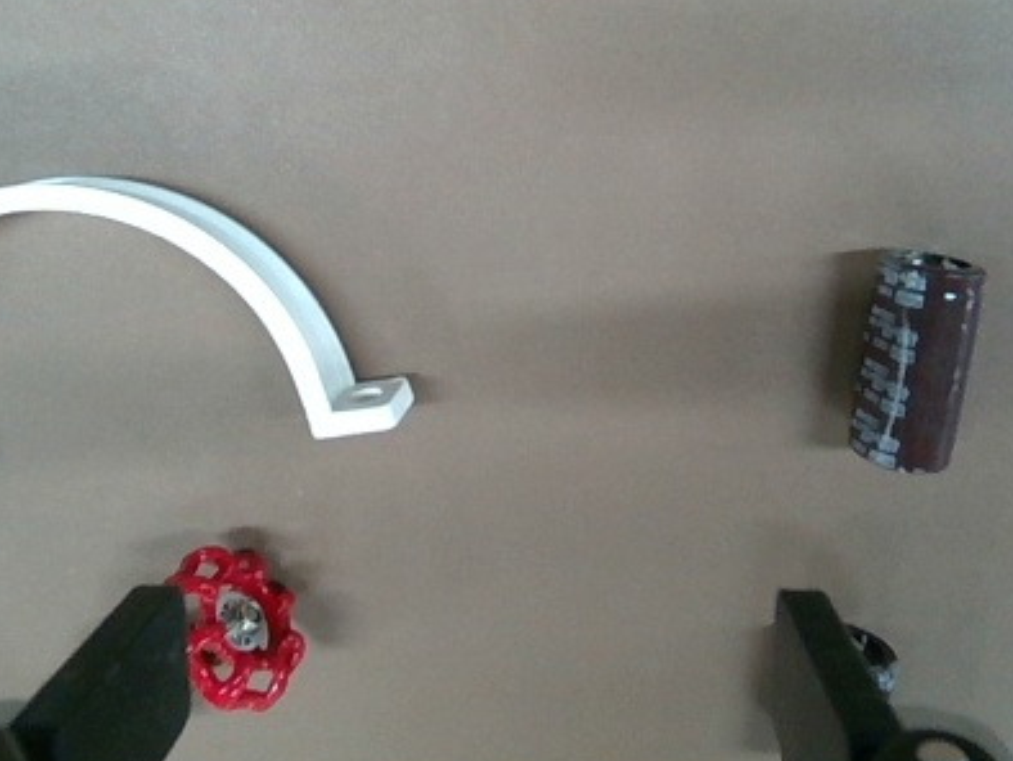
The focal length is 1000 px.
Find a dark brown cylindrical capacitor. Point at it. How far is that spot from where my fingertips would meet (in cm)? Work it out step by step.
Where the fingertips would meet: pixel (480, 644), depth ≈ 16.4 cm
Dark brown cylindrical capacitor: pixel (926, 296), depth ≈ 28.0 cm
Ahead = object depth − fingertip depth = 28.0 − 16.4 = 11.6 cm
Right of the fingertips ≈ 11.8 cm
Down from the fingertips ≈ -5.4 cm
Total distance = √(ahead² + right² + down²) = √(11.6² + 11.8² + (-5.4)²) = 17.4 cm
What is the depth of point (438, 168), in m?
0.301
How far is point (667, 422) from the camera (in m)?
0.319
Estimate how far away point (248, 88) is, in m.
0.295
